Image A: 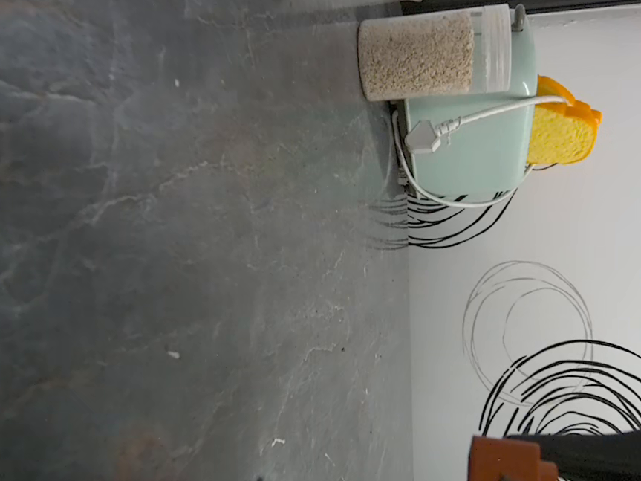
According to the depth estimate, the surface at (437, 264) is 0.767 m from the camera.
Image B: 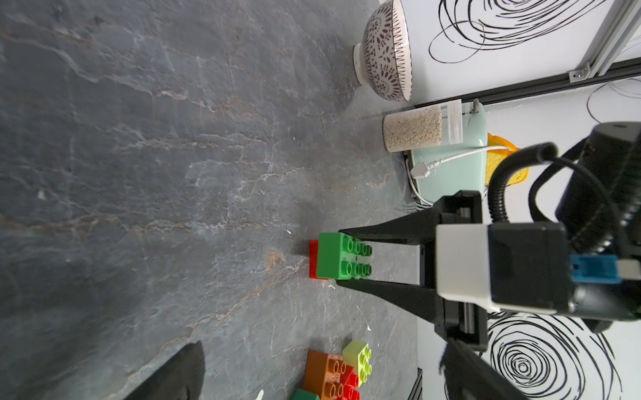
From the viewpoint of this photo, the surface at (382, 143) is 0.456 m away.
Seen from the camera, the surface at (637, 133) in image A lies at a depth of 0.696 m.
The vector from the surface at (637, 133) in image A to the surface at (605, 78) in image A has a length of 0.094 m.
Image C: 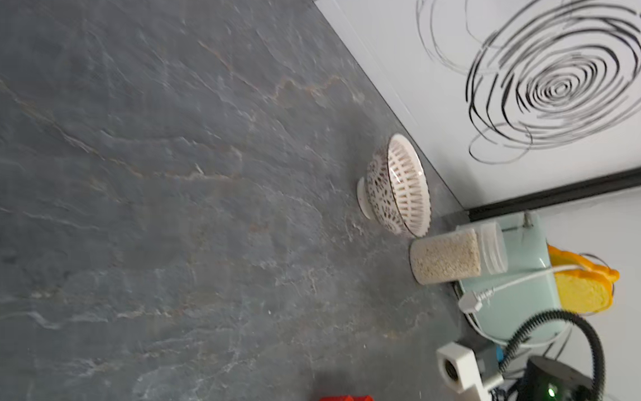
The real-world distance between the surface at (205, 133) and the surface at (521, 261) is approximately 0.499 m.
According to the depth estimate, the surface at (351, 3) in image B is 0.345 m from the camera.
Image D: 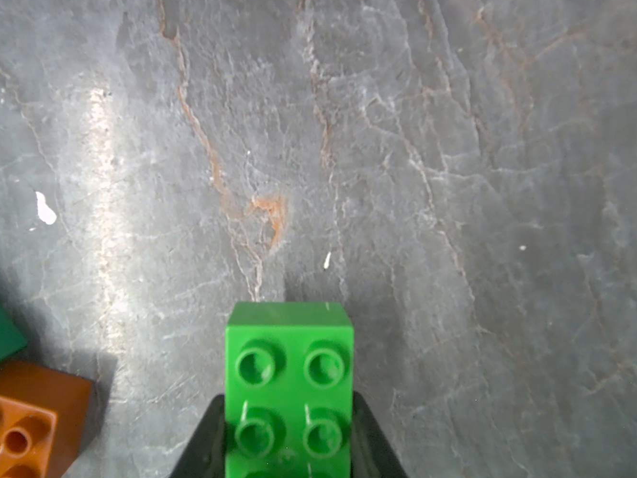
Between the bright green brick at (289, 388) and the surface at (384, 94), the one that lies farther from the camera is the surface at (384, 94).
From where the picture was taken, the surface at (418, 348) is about 0.127 m away.
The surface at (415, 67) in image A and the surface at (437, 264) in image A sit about 0.422 m from each other.
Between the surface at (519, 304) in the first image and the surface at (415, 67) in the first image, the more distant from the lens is the surface at (519, 304) in the first image.
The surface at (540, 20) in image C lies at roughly 0.483 m from the camera.
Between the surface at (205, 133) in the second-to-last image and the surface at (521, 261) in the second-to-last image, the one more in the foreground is the surface at (205, 133) in the second-to-last image.
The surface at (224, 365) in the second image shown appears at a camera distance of 0.142 m.
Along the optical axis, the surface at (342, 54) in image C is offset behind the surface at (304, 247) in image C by 0.152 m.
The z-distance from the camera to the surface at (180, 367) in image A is 0.147 m.
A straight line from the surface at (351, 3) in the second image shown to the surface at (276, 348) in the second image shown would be 0.385 m long.
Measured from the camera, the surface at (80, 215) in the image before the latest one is 0.204 m away.
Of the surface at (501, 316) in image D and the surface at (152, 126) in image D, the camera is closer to the surface at (152, 126) in image D.
